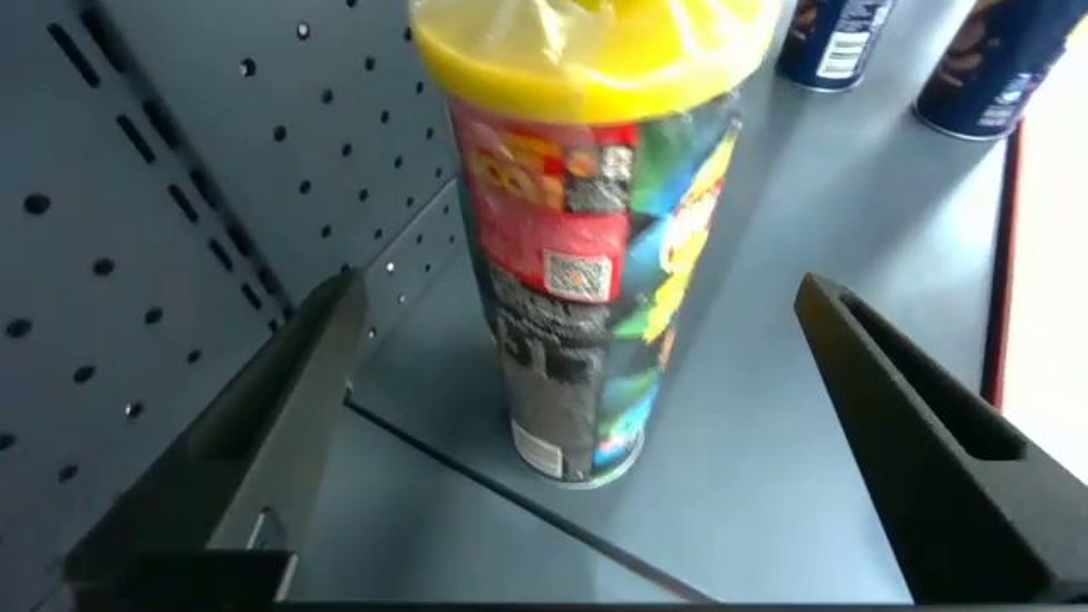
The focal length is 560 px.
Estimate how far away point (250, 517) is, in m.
0.074
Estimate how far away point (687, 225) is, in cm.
13.0
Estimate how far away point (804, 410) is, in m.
0.277
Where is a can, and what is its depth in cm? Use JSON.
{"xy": [1007, 50], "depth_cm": 35.3}
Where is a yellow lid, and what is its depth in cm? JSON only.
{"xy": [575, 62], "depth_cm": 9.4}
